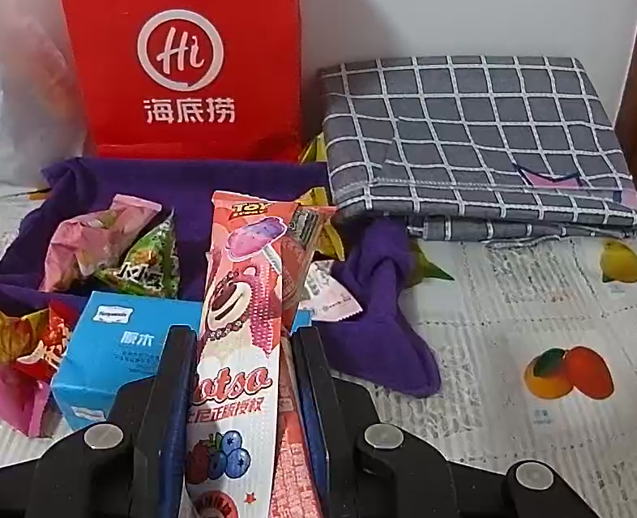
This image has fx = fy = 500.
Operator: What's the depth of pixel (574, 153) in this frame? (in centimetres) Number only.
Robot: 50
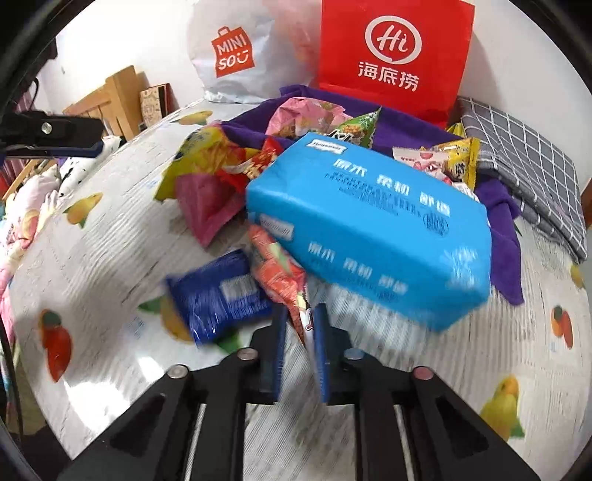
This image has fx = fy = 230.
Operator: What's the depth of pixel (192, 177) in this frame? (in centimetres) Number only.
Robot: 15
